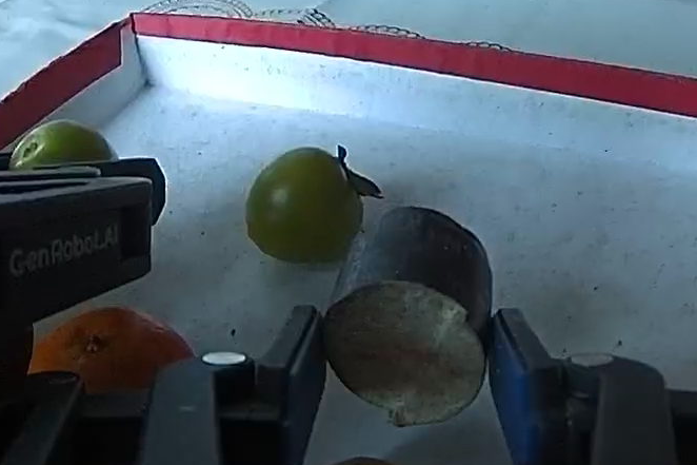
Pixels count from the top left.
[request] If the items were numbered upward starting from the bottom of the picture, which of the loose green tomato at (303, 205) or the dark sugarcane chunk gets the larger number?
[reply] The loose green tomato.
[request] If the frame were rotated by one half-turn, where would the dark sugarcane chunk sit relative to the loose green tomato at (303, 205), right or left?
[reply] Left.
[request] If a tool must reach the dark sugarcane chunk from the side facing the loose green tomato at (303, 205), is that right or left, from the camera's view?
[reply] Left.
